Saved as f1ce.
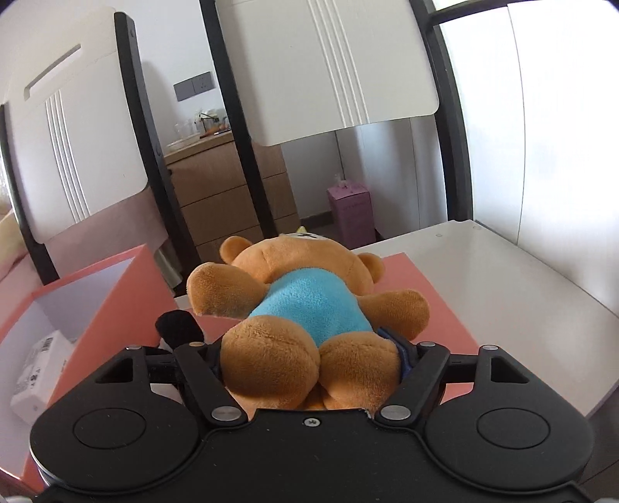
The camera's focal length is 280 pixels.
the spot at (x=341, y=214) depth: 41 in
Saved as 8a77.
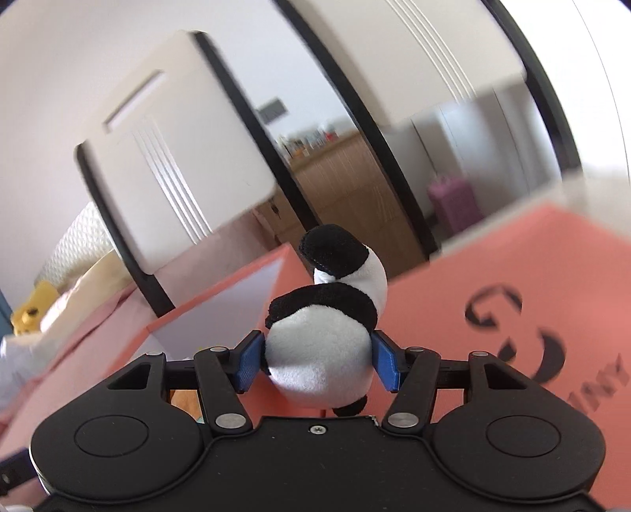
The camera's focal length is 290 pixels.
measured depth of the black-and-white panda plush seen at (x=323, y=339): 5 in
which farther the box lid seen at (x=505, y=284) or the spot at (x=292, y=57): The spot at (x=292, y=57)
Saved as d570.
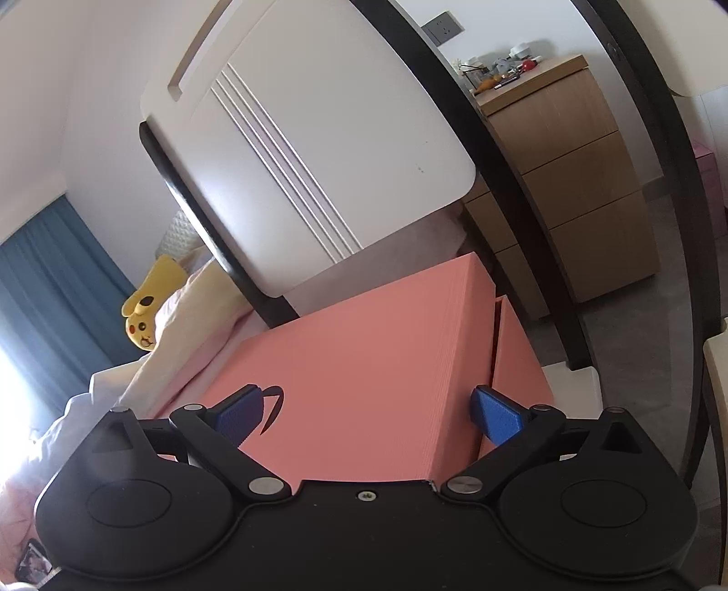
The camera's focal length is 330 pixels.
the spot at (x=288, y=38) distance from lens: 8 in
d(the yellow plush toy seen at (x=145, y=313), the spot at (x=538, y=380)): 49 in
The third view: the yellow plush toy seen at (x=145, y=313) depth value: 41 in
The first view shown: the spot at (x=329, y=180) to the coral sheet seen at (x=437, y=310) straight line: 43 in
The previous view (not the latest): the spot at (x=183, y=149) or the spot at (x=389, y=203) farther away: The spot at (x=389, y=203)
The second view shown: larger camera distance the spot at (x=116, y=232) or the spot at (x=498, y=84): The spot at (x=116, y=232)
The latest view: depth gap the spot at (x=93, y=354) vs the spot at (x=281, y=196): 68 in
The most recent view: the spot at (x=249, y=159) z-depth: 11 in
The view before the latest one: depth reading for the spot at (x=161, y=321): 16 in
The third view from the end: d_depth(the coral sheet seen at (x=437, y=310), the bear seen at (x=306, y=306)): 4 in
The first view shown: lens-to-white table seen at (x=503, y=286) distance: 11 in
